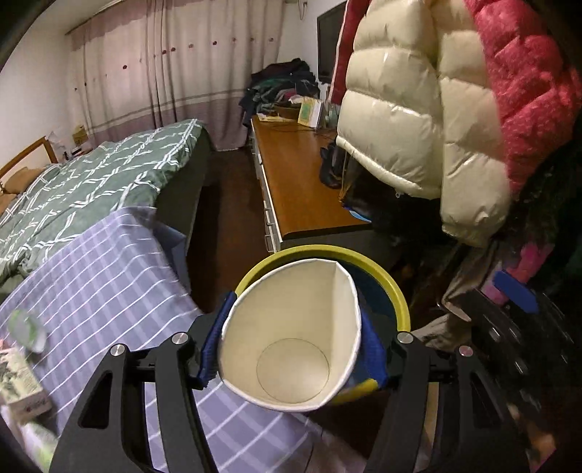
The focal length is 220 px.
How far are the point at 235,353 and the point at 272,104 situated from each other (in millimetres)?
1943

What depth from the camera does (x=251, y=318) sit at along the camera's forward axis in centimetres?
10.7

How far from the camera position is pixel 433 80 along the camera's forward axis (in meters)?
0.18

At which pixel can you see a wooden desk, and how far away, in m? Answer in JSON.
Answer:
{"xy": [298, 174], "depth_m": 0.829}

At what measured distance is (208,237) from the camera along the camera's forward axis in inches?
57.86

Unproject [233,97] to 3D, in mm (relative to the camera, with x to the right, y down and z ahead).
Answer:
(-657, -1690, 2206)

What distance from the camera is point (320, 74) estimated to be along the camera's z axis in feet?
4.03

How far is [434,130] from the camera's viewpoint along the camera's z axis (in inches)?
8.67

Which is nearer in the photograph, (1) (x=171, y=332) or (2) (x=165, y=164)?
(1) (x=171, y=332)

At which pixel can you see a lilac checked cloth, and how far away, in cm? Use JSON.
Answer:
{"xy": [108, 276], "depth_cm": 22.6}

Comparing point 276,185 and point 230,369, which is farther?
point 276,185

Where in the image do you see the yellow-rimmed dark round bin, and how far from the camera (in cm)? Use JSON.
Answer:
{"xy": [396, 291], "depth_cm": 28.6}

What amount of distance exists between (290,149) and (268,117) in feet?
2.46

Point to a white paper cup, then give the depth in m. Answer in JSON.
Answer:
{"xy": [291, 338], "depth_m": 0.118}

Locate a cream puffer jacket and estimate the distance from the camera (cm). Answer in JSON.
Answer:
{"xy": [407, 116], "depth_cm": 24.0}

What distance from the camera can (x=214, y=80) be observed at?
2019 mm

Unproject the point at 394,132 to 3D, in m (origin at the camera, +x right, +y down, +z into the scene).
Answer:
(0.152, -0.156, 0.271)

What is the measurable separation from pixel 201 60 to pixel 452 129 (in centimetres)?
279.3

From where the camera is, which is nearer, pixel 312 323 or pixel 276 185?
pixel 312 323

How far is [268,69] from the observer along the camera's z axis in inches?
71.82

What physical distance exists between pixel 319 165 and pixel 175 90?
7.652ft

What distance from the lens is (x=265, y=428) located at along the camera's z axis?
5.12 inches
